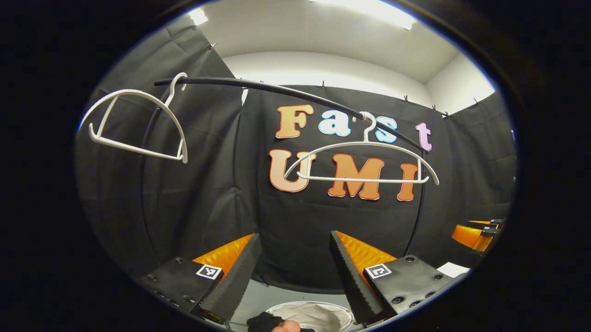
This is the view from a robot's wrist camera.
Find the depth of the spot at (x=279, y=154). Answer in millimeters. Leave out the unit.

1036

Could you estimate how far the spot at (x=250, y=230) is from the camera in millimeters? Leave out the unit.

996

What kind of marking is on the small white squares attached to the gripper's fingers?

Each white square carries a black-and-white marker pattern, like a simple printed code.

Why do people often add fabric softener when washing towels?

They add it to make the towels feel softer and smell fresh.

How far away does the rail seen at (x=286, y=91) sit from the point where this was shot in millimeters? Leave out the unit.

273

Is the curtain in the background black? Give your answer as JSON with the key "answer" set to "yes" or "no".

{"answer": "yes"}

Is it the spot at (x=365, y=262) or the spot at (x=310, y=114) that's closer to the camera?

spot at (x=365, y=262)

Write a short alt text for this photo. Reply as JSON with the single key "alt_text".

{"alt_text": "Fisheye view from a gripper facing two white hangers on a black rod, with colourful letters on a black curtain behind."}

